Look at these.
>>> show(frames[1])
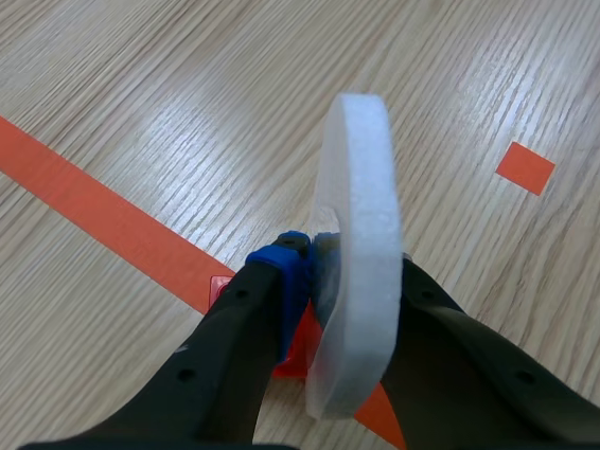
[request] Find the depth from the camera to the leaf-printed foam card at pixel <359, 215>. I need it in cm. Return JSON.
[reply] {"answer_cm": 9.4}
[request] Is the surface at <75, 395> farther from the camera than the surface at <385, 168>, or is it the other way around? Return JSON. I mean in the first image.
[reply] {"answer": "surface at <75, 395>"}
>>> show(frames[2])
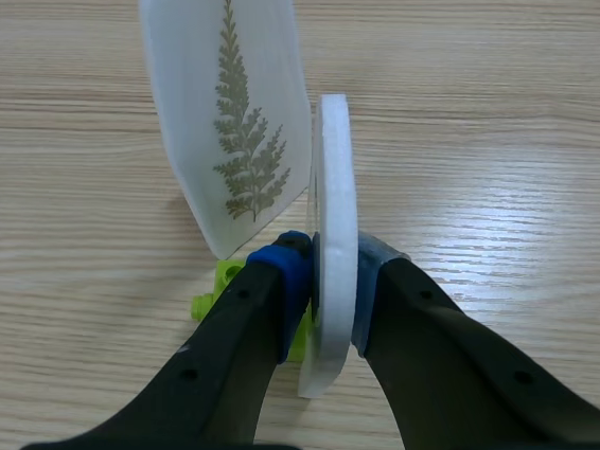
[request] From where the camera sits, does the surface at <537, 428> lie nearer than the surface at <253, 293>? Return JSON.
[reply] {"answer": true}
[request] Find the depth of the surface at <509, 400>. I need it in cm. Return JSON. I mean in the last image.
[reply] {"answer_cm": 7.5}
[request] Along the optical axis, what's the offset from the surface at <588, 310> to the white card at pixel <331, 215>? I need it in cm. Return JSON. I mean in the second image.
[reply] {"answer_cm": -5.3}
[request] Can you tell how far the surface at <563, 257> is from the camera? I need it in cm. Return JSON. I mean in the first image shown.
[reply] {"answer_cm": 16.1}
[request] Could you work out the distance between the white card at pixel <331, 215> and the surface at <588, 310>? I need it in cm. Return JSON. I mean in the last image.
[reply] {"answer_cm": 12.2}
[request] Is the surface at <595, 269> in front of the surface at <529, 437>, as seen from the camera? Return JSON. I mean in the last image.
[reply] {"answer": false}
